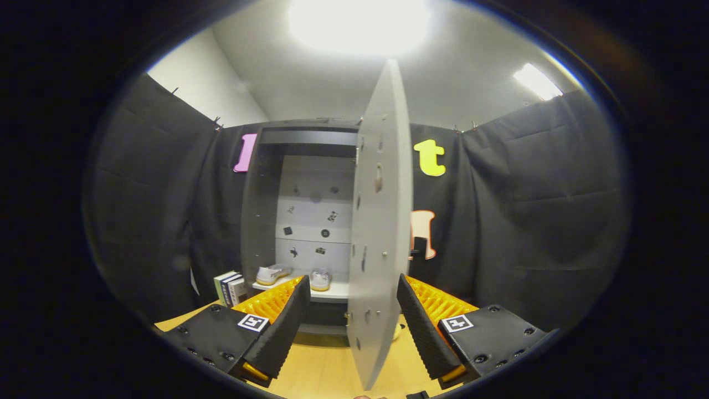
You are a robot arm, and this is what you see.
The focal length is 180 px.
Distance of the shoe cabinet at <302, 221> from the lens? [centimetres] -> 79.6
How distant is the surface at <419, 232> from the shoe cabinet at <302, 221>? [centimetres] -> 60.1
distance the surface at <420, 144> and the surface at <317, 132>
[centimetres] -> 71.0
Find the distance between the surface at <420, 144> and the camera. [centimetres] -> 102.4
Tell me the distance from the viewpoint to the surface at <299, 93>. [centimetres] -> 195.1
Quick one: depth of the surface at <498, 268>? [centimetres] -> 67.8
